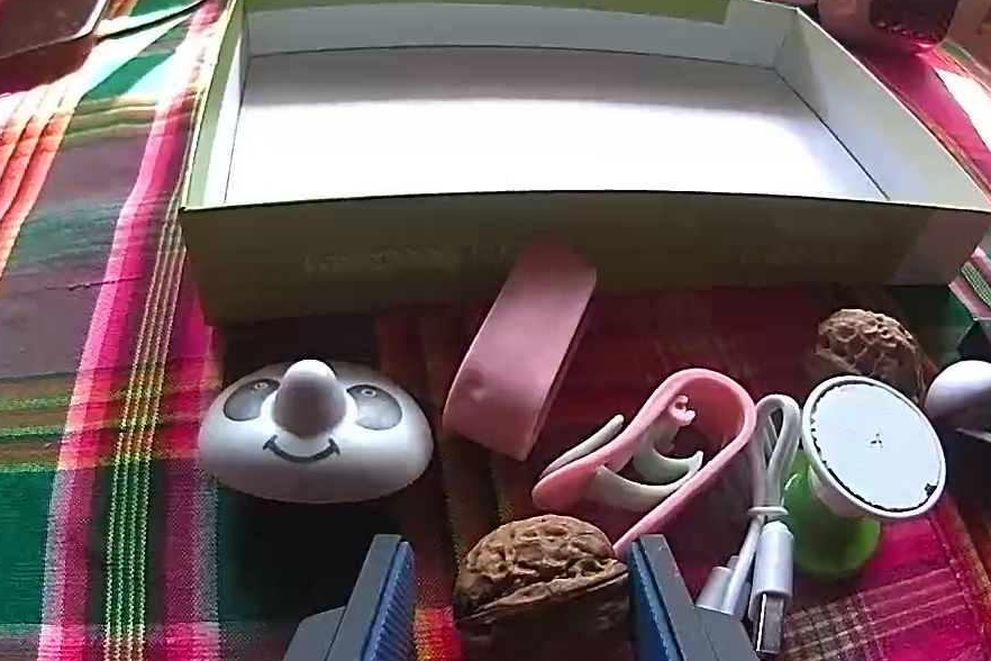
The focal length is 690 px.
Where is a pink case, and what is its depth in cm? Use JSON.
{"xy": [521, 364], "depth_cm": 13.5}
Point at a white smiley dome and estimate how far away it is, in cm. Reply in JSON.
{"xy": [314, 432], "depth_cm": 11.9}
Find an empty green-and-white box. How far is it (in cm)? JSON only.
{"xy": [583, 257], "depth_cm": 15.2}
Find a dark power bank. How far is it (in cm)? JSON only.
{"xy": [33, 33], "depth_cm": 23.0}
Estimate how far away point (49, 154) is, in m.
0.19
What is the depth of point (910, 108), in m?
0.32
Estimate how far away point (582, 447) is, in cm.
13.7
